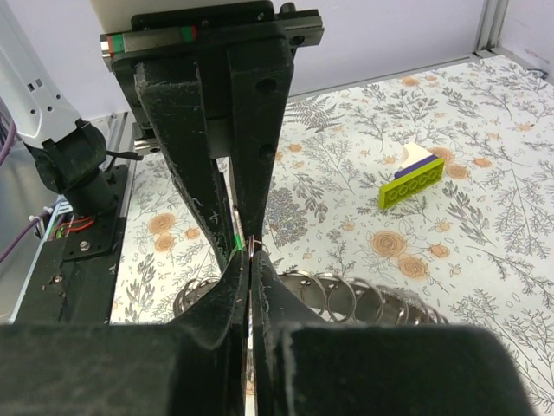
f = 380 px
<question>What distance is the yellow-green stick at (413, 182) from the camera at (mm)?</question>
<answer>I'd estimate 484 millimetres.</answer>
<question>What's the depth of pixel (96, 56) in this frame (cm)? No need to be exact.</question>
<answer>70 centimetres or so.</answer>
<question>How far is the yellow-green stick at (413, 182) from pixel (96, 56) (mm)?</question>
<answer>Looks like 620 millimetres.</answer>
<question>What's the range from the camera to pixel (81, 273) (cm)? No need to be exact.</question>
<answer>About 47 centimetres from the camera.</answer>
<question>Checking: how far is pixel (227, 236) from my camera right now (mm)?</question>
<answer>It's about 173 millimetres away.</answer>
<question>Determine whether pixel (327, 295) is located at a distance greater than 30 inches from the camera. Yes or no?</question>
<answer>no</answer>
